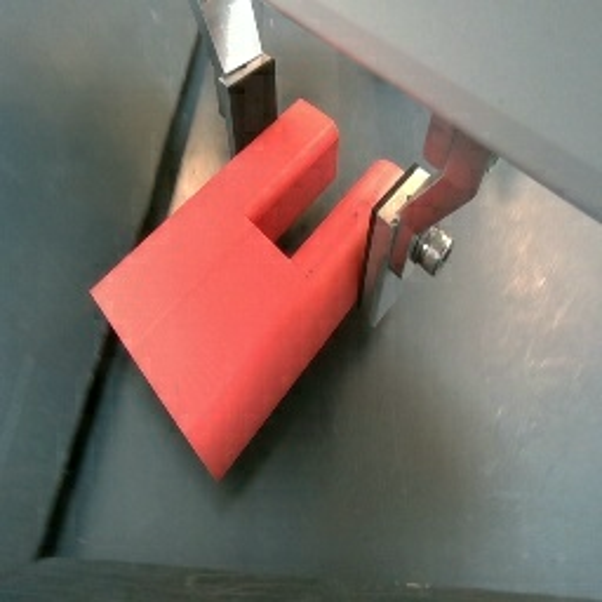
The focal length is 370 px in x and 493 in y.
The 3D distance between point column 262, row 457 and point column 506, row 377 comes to 9.1 centimetres.
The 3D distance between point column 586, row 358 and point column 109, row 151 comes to 20.4 centimetres.
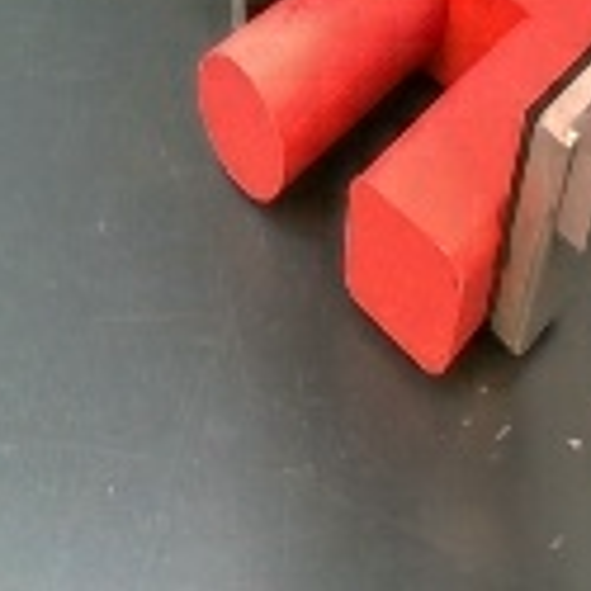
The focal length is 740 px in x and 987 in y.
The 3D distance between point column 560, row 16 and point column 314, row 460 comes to 8.4 centimetres.
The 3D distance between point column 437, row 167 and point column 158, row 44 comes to 7.9 centimetres.
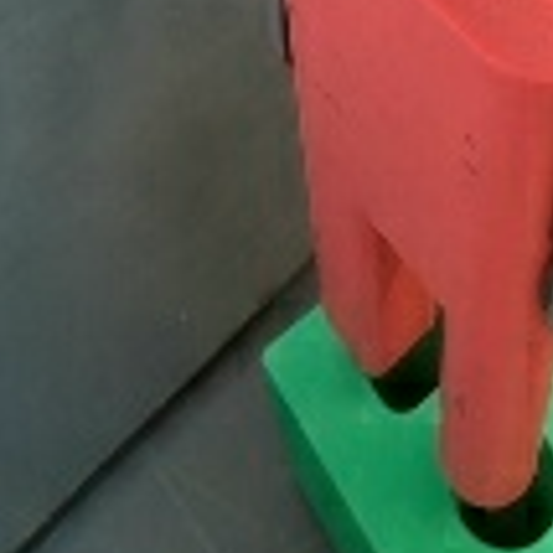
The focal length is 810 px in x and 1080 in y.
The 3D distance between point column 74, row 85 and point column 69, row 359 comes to 6.4 centimetres.
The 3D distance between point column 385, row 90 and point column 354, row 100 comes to 1.2 centimetres.
